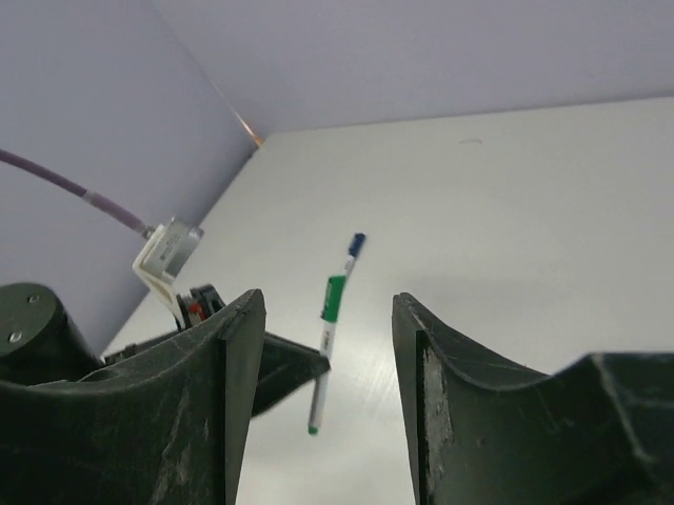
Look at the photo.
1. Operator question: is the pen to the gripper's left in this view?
Yes
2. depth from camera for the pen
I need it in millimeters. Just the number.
358
